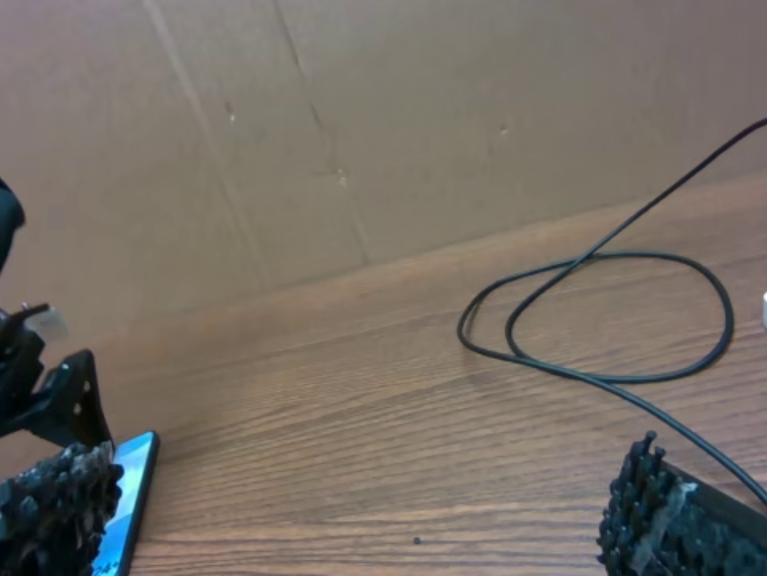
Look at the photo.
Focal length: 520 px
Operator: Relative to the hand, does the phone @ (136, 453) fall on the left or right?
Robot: left
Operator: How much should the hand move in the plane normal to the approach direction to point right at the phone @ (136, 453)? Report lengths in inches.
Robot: left 8.0 inches and down 9.7 inches
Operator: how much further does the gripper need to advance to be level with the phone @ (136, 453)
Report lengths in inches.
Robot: 10.8 inches
